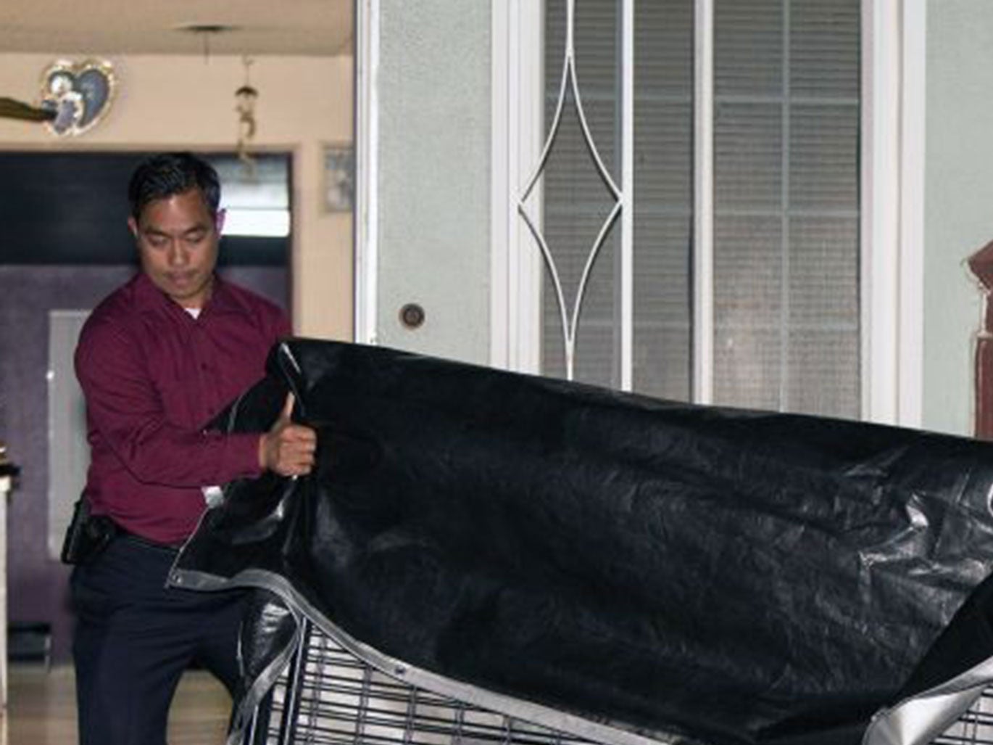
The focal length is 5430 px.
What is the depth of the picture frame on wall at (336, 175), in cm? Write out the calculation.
Opposite edges: (338, 145), (338, 213)
Actual size ~ 39.3 cm
Apparent size = 213 - 145 = 68 px
Distance = focal length * actual size / apparent size = 5430 * 39.3 / 68 = 3138.2 cm
